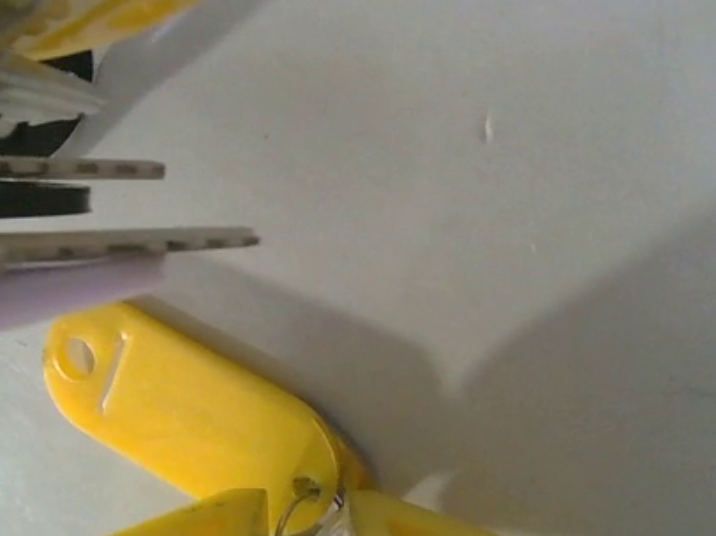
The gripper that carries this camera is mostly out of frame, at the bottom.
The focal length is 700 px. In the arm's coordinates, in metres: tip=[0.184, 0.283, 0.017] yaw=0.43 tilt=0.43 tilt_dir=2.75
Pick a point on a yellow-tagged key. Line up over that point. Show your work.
Yellow-tagged key: pixel (203, 424)
Where the gripper would land: (306, 522)
Offset right in the image: about -0.016 m
Offset up in the image: about 0.012 m
Image right, in the arm's axes = (cos(yaw), sin(yaw)) = (cos(0.43), sin(0.43)) = (0.909, 0.417)
Image up, in the arm's axes = (-sin(yaw), cos(yaw)) = (-0.417, 0.909)
Move = offset right * image right + offset up * image up = -0.016 * (0.909, 0.417) + 0.012 * (-0.417, 0.909) = (-0.020, 0.004) m
New position = tip + move = (0.184, 0.283) + (-0.020, 0.004) = (0.164, 0.287) m
Length of the move = sqrt((-0.020)^2 + 0.004^2) = 0.02040 m
Lined up to begin with (within 0.02 m)? 0.02040 >= 0.02, so no
